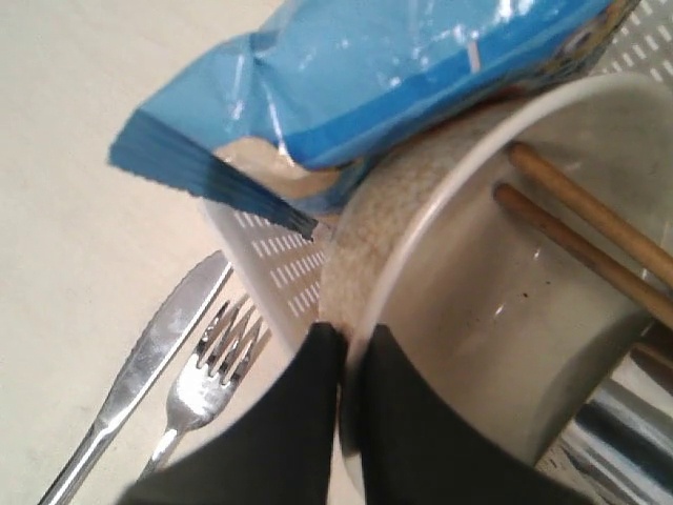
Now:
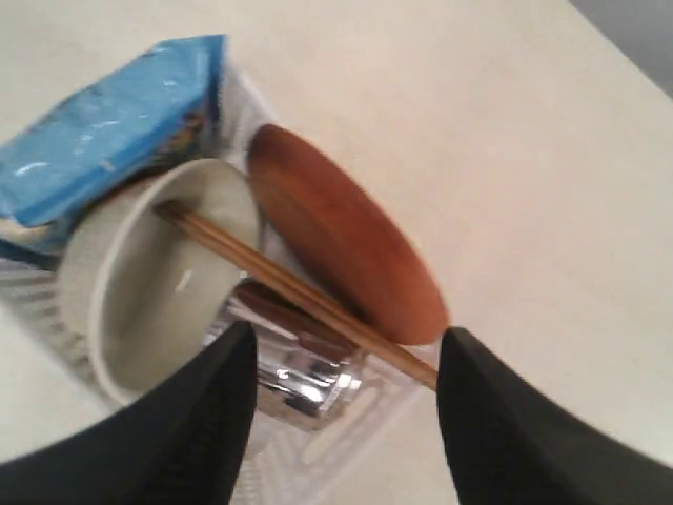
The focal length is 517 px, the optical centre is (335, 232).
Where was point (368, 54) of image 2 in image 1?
out of view
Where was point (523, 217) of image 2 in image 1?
out of view
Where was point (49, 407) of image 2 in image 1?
[348, 486]
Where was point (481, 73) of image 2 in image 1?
out of view
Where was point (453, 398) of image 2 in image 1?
on the gripper
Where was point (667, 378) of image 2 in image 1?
out of view
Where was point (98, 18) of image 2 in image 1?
out of view
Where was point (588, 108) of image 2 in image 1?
out of view
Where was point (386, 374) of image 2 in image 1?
out of view
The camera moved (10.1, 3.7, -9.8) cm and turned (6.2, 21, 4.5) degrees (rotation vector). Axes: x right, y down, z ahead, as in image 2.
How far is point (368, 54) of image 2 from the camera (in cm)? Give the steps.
Same point in image 1: out of view, so can't triangulate
Estimated depth: about 37.1 cm
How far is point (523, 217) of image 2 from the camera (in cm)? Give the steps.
Same point in image 1: out of view, so can't triangulate
Estimated depth: about 39.7 cm
